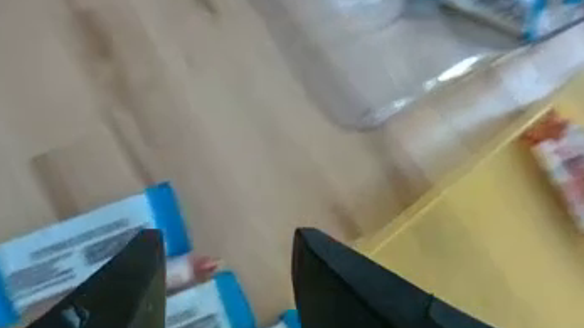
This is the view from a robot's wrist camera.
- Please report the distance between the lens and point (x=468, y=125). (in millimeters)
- Its depth is about 348 mm.
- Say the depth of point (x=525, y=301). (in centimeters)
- Its depth is about 31.8 cm.
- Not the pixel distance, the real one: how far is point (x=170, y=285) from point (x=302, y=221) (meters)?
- Around 0.078 m.
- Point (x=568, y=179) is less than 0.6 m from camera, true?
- Yes
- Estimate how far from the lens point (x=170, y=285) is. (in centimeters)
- The camera is 23.5 cm from point (x=170, y=285).
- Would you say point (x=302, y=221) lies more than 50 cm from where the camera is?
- No
